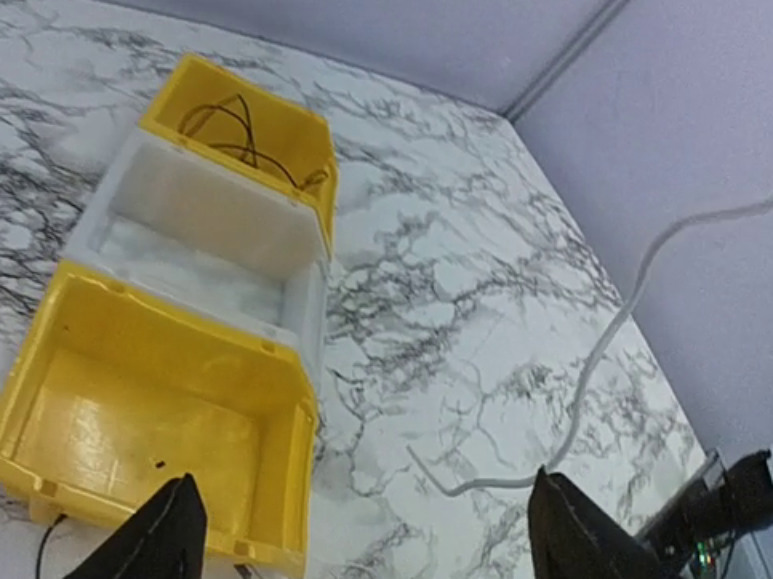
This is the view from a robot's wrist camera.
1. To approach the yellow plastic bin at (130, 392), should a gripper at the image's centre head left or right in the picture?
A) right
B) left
B
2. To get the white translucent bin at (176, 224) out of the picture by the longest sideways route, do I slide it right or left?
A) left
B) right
B
